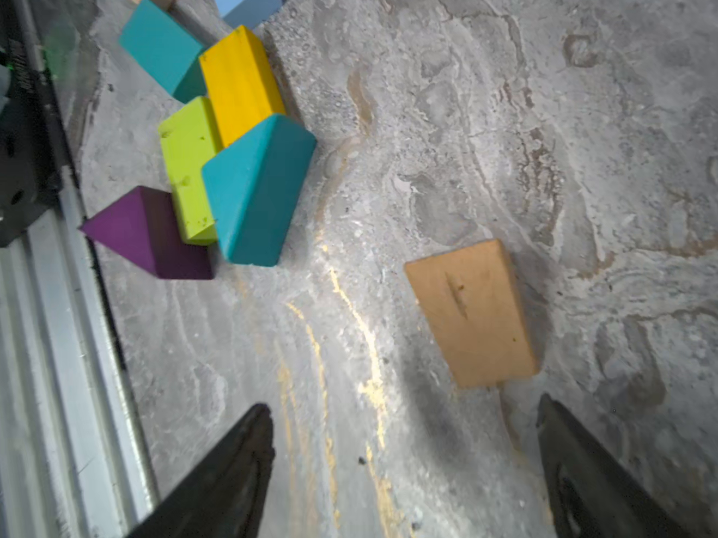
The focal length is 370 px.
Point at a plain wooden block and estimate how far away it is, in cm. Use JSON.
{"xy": [463, 282], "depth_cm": 11.6}
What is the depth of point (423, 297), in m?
0.122
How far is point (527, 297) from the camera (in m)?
0.130
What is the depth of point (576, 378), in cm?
12.2
